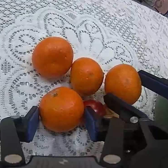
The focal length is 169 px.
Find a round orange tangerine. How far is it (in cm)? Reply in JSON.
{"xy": [61, 109], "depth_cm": 14.3}
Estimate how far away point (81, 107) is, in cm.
15.3
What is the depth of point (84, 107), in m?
0.16
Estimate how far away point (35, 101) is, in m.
0.18
